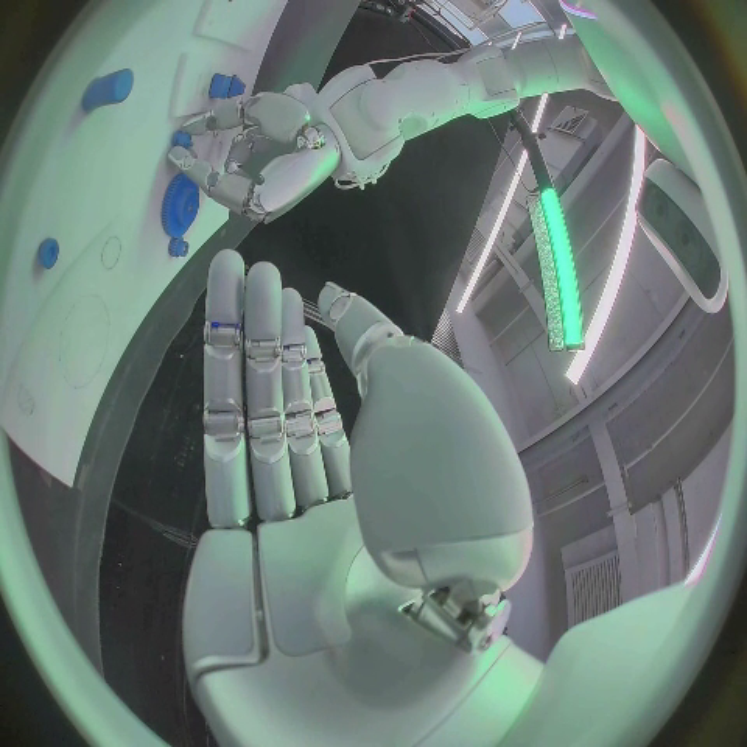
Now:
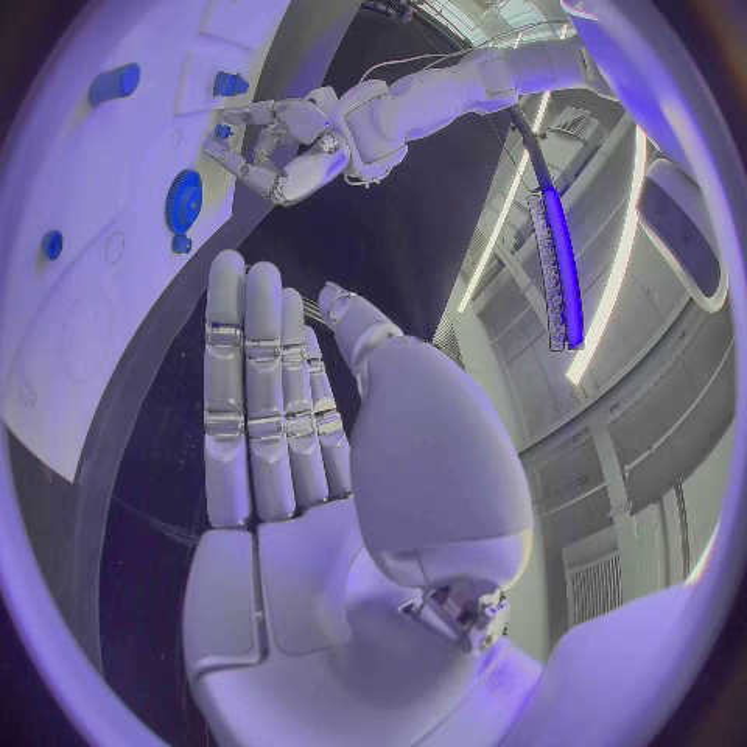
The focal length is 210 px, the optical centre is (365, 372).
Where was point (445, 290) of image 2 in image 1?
[444, 290]
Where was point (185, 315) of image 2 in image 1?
[184, 317]
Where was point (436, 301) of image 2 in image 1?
[435, 301]
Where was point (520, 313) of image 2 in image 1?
[519, 313]
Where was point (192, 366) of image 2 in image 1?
[190, 368]
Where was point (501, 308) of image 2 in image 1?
[500, 308]
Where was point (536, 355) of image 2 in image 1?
[535, 355]
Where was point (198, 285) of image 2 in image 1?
[196, 288]
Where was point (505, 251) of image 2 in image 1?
[503, 250]
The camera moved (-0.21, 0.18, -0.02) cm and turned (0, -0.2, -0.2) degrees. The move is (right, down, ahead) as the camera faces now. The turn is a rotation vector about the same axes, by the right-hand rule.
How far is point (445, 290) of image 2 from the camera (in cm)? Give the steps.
In image 1: (444, 290)
Lens distortion: too large to triangulate
Depth ≈ 117.6 cm
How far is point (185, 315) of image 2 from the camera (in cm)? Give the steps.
In image 1: (184, 317)
Lens distortion: too large to triangulate
Depth ≈ 26.1 cm
